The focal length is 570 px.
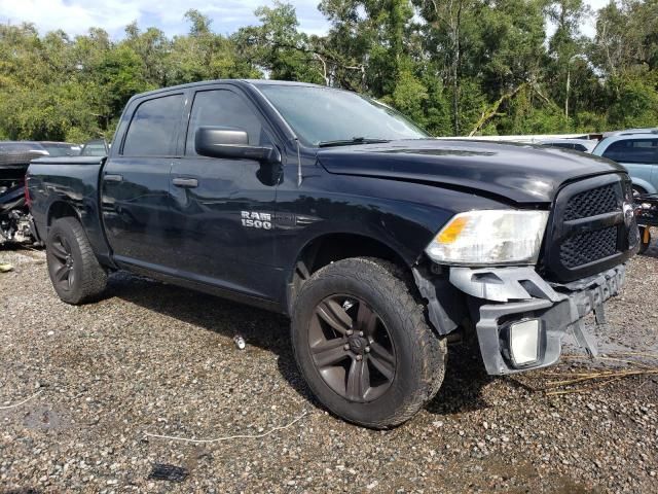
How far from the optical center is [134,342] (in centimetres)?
441

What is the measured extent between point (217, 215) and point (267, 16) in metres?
32.9

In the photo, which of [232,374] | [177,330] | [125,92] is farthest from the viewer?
[125,92]

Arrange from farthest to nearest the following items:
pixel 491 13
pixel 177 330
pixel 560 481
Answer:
1. pixel 491 13
2. pixel 177 330
3. pixel 560 481

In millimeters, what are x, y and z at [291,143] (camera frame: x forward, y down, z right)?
(3254, -594, -216)

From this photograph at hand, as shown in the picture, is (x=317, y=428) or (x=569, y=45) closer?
(x=317, y=428)

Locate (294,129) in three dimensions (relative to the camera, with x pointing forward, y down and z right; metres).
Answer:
(3.37, -0.70, -0.21)

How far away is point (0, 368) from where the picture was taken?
396 centimetres

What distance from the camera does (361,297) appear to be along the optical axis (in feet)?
9.23

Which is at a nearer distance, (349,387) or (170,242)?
(349,387)

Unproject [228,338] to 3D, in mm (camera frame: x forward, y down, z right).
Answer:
(4430, 712, -785)

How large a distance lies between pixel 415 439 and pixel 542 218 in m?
1.26

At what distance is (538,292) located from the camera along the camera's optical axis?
2457mm

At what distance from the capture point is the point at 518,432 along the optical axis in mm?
2896

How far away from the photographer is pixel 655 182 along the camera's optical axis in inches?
371

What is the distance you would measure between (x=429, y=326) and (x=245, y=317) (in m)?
2.57

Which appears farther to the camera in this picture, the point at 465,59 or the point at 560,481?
the point at 465,59

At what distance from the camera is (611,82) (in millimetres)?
35250

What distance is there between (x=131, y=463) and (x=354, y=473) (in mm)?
1082

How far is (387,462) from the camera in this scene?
8.79ft

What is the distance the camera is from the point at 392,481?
2.54m

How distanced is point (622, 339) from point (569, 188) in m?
2.15

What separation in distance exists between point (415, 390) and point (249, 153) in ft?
5.19
